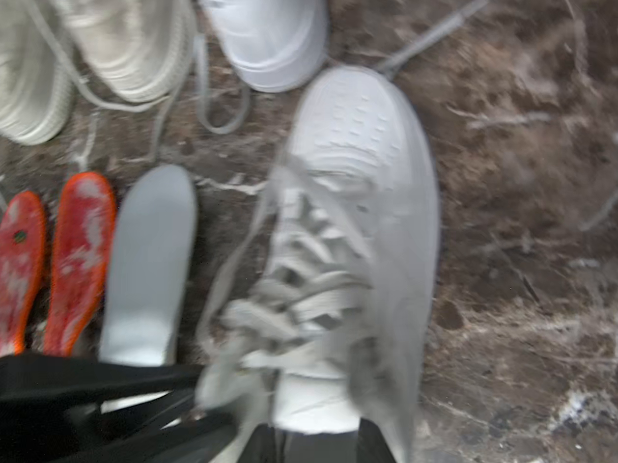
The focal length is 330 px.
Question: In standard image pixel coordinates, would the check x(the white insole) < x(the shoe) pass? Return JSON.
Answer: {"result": "yes"}

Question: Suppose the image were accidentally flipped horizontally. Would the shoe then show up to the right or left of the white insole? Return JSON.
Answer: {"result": "left"}

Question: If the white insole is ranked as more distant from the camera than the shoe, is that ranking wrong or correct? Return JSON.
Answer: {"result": "correct"}

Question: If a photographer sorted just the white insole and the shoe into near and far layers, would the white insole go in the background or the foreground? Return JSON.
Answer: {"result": "the background"}

